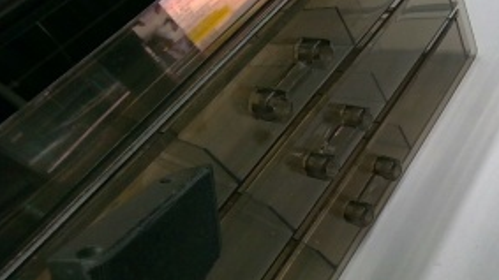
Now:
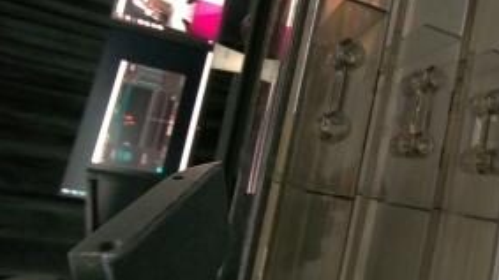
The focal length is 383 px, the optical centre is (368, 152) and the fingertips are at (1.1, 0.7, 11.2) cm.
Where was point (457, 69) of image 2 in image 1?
[371, 126]
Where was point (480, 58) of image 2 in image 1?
[386, 127]
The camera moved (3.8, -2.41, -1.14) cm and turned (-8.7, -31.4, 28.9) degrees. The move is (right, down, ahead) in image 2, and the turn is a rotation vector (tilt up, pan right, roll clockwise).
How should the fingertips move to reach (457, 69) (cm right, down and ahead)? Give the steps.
Same point in image 1: (371, 126)
Lens distortion: small
Corrected for the turn = (371, 126) rotated by (8.7, 31.4, -28.9) degrees = (565, 1)
Disparity in x = 565 − 457 = 108 px
Pixels from centre = 565 − 368 = 197 px
Depth = (focal length × move right − pixels from centre × move ahead) / disparity = (383 × 3.8 − 197 × (-1.14)) / 108 = (1455.4 − (-224.58)) / 108 = 1679.98 / 108 = 15.6 cm
Right of the camera = (x − centre x) × depth / focal length = (457 − 368) × 15.6 / 383 = 3.6 cm
Down from the camera = (y − centre y) × depth / focal length = (69 − 152) × 15.6 / 383 = -3.4 cm
Offset = (right, down, depth) − fingertips = (3.6, -3.4, 15.6) − (1.1, 0.7, 11.2) = (2.5, -4.1, 4.4) cm
Between the fingers? no
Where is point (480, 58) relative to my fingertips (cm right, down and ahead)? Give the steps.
Same point in image 1: (386, 127)
Lens distortion: small
Corrected for the turn = (386, 127) rotated by (8.7, 31.4, -28.9) degrees = (584, -9)
Disparity in x = 584 − 480 = 104 px
Pixels from centre = 584 − 368 = 216 px
Depth = (focal length × move right − pixels from centre × move ahead) / disparity = (383 × 3.8 − 216 × (-1.14)) / 104 = (1455.4 − (-246.24)) / 104 = 1701.64 / 104 = 16.4 cm
Right of the camera = (x − centre x) × depth / focal length = (480 − 368) × 16.4 / 383 = 4.8 cm
Down from the camera = (y − centre y) × depth / focal length = (58 − 152) × 16.4 / 383 = -4.0 cm
Offset = (right, down, depth) − fingertips = (4.8, -4.0, 16.4) − (1.1, 0.7, 11.2) = (3.7, -4.7, 5.2) cm
Between the fingers? no
